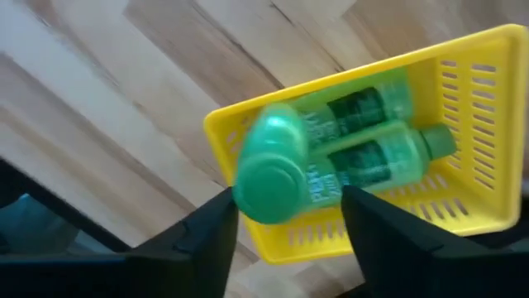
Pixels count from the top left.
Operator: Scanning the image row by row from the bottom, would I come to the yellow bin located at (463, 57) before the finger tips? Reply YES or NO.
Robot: NO
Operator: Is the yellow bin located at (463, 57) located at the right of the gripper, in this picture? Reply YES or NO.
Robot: YES
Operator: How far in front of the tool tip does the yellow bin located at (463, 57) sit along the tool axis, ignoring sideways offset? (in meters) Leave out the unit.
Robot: 0.054
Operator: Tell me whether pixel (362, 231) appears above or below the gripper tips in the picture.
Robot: below
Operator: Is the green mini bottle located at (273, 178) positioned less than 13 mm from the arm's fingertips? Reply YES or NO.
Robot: NO
